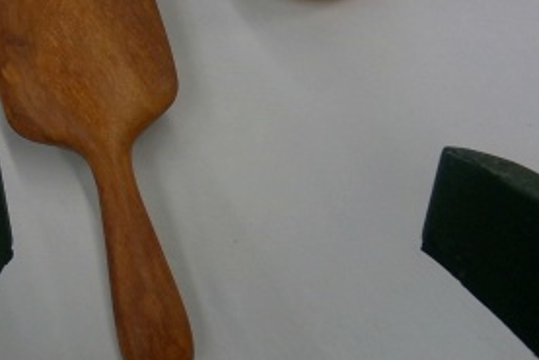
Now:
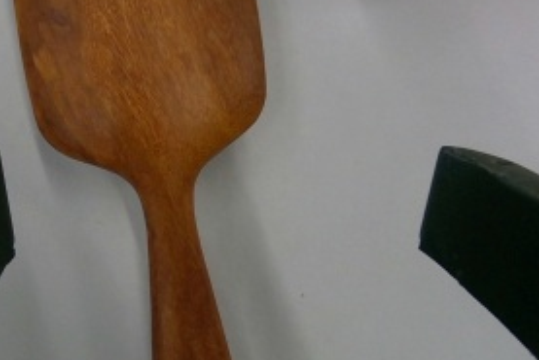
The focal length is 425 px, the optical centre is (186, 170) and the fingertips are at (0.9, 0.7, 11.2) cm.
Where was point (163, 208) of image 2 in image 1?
[107, 167]
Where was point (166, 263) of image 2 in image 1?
[113, 210]
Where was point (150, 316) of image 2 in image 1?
[107, 264]
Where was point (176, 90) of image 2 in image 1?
[108, 80]
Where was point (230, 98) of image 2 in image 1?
[149, 84]
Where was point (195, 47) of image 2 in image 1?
[119, 51]
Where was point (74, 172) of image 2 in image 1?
[38, 157]
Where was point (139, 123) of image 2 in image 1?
[82, 105]
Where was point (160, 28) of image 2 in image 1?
[93, 40]
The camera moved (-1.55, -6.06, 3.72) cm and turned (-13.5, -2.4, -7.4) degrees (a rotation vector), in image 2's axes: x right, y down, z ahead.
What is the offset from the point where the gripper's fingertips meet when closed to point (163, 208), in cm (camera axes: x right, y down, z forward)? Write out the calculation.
Match in image 1: (107, 167)
Lens distortion: small
Corrected for the turn = (107, 167) rotated by (13.5, 2.4, 7.4) degrees = (131, 56)
Parallax in y = 56 - 208 = -152 px
Pixels from centre = 56 - 170 = -114 px
Depth = (focal length × move down - pixels from centre × move ahead) / parallax = (425 × (-6.06) - (-114) × 3.72) / (-152) = (-2575.5 - (-424.08)) / (-152) = -2151.42 / (-152) = 14.2 cm
Right of the camera = (x - centre x) × depth / focal length = (163 - 186) × 14.2 / 425 = -0.8 cm
Down from the camera = (y - centre y) × depth / focal length = (208 - 170) × 14.2 / 425 = 1.3 cm
From the fingertips = (right, down, depth) - fingertips = (-0.8, 1.3, 14.2) - (0.9, 0.7, 11.2) = (-1.7, 0.6, 3.0) cm
Between the fingers? no
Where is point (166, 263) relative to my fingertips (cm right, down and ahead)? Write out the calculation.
Match in image 1: (113, 210)
Lens distortion: small
Corrected for the turn = (113, 210) rotated by (13.5, 2.4, 7.4) degrees = (133, 101)
Parallax in y = 101 - 263 = -162 px
Pixels from centre = 101 - 170 = -69 px
Depth = (focal length × move down - pixels from centre × move ahead) / parallax = (425 × (-6.06) - (-69) × 3.72) / (-162) = (-2575.5 - (-256.68)) / (-162) = -2318.82 / (-162) = 14.3 cm
Right of the camera = (x - centre x) × depth / focal length = (166 - 186) × 14.3 / 425 = -0.7 cm
Down from the camera = (y - centre y) × depth / focal length = (263 - 170) × 14.3 / 425 = 3.1 cm
From the fingertips = (right, down, depth) - fingertips = (-0.7, 3.1, 14.3) - (0.9, 0.7, 11.2) = (-1.6, 2.4, 3.1) cm
Between the fingers? no
